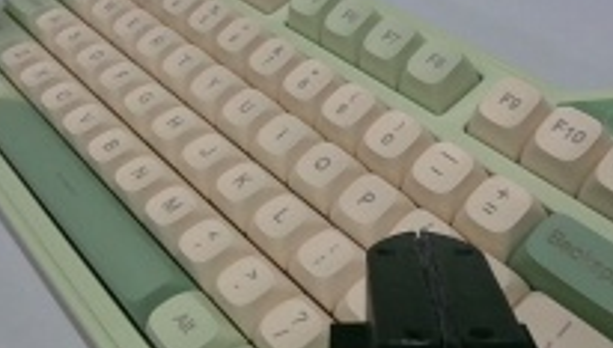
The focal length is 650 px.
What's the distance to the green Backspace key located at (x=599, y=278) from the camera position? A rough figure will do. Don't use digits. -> fourteen centimetres
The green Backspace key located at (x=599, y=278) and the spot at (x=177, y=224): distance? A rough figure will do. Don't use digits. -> eleven centimetres
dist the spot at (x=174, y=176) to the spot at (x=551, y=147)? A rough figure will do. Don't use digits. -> eleven centimetres
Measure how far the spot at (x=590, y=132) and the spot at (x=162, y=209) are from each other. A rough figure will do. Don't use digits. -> twelve centimetres
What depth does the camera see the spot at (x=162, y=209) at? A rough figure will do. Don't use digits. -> nineteen centimetres
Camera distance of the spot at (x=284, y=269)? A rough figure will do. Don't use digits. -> seventeen centimetres
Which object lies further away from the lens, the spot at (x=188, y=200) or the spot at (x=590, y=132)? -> the spot at (x=188, y=200)
